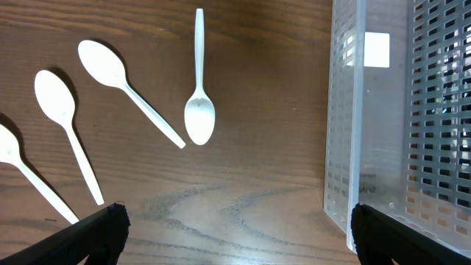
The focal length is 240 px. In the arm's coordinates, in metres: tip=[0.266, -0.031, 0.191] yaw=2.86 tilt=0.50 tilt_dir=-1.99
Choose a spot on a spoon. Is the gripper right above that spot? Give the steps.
Spoon: pixel (104, 65)
Where the gripper would land: (224, 167)
Error right in the picture ≈ -0.147 m
Error up in the picture ≈ 0.122 m
Picture right, in the arm's axes = (cos(yaw), sin(yaw)) = (cos(2.86), sin(2.86)) = (-0.961, 0.278)
Picture up, in the arm's axes = (-sin(yaw), cos(yaw)) = (-0.278, -0.961)
Move = error right * picture right + error up * picture up = -0.147 * (-0.961, 0.278) + 0.122 * (-0.278, -0.961) = (0.107, -0.158) m
New position = tip + move = (0.266, -0.031) + (0.107, -0.158) = (0.373, -0.189) m
Length of the move = sqrt(0.107^2 + (-0.158)^2) = 0.191 m
Lined up (within 0.02 m)? 0.191 >= 0.02, so no
